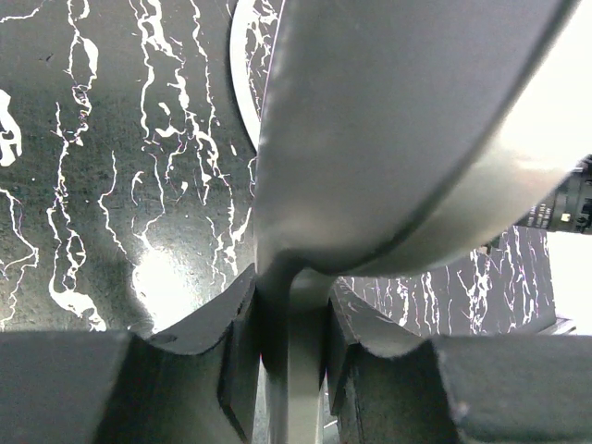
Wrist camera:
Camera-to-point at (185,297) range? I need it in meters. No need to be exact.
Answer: 0.31 m
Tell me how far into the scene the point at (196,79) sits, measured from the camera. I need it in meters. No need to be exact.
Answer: 0.32 m
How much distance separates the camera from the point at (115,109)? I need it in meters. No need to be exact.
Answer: 0.28 m
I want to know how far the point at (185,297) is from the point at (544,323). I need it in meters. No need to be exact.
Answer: 0.68 m
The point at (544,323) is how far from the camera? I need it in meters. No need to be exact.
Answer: 0.67 m
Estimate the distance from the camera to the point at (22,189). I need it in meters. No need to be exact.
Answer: 0.25 m
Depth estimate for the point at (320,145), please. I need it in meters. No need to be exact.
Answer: 0.08 m
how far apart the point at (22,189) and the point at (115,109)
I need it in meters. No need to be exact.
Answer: 0.09 m
